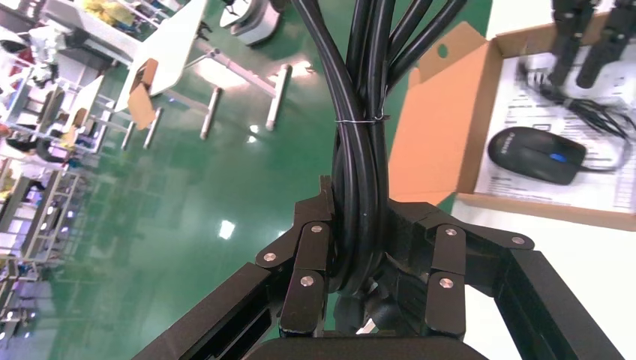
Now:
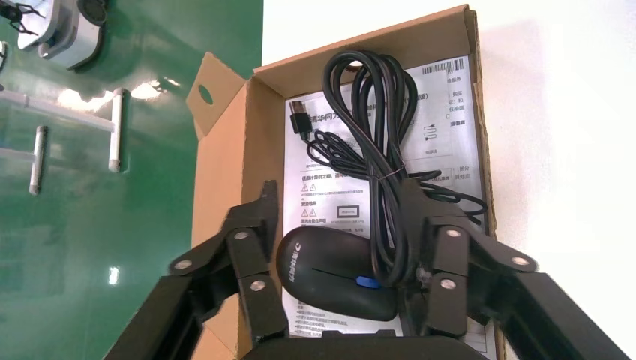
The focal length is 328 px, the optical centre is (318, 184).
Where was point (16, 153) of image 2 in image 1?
[198, 105]
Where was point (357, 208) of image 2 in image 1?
[549, 125]
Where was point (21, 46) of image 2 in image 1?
[222, 24]
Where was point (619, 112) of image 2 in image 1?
out of view
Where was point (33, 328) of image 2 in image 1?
[185, 238]
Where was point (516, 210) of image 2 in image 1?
out of view
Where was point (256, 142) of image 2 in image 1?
[485, 79]
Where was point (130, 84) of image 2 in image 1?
[295, 62]
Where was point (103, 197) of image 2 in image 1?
[255, 149]
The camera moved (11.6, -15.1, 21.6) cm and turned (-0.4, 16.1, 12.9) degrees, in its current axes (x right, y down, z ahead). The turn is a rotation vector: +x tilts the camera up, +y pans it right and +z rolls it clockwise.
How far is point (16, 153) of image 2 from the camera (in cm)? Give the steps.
Match in image 1: (198, 105)
Lens distortion: small
With the camera's turn undone = (198, 105) rotated by (0.4, -16.1, -12.9) degrees = (60, 134)
Disparity in x = 60 - 16 = 44 px
Pixels from centre = 60 - 318 = -258 px
Depth = (focal length * move right - pixels from centre * move ahead) / disparity = (328 * 11.6 - (-258) * 21.6) / 44 = (3804.8 - (-5572.8)) / 44 = 9377.6 / 44 = 213.1 cm
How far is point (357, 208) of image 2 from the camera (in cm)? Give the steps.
Match in image 1: (549, 125)
Lens distortion: small
With the camera's turn undone = (549, 125) rotated by (0.4, -16.1, -12.9) degrees = (416, 96)
Disparity in y = 96 - 208 = -112 px
Pixels from centre = 96 - 184 = -88 px
Depth = (focal length * move down - pixels from centre * move ahead) / disparity = (328 * (-15.1) - (-88) * 21.6) / (-112) = (-4952.8 - (-1900.8)) / (-112) = -3052 / (-112) = 27.2 cm
